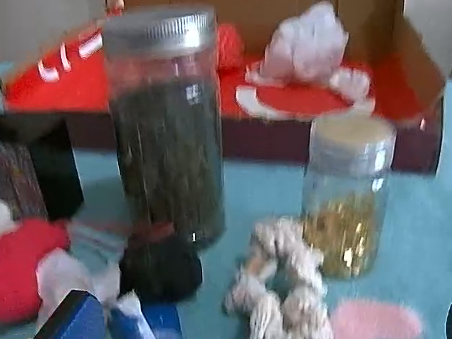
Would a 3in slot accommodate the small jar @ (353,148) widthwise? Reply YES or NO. YES
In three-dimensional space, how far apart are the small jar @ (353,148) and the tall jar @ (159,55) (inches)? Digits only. 3.7
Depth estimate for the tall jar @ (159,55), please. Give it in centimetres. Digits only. 18.1
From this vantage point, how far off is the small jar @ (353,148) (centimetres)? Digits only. 19.0
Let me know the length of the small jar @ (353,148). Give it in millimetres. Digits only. 84
